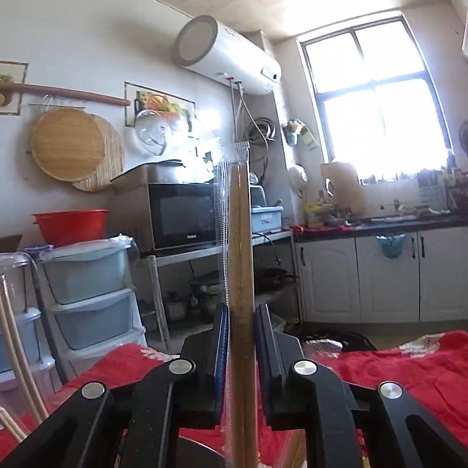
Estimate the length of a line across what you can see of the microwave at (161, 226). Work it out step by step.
Actual size ≈ 26.3 cm
Edges: (161, 183), (162, 250)
Apparent size = √((162 - 161)² + (250 - 183)²) = 67 px
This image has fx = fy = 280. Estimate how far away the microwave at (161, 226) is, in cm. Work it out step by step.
Depth = focal length · actual size / apparent size = 280 · 26.3 / 67 = 109.9 cm
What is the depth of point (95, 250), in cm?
80.6
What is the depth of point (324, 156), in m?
2.301
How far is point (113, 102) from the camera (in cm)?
125.4
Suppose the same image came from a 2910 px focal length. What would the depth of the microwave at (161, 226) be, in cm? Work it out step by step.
Depth = focal length · actual size / apparent size = 2910 · 26.3 / 67 = 1142.3 cm
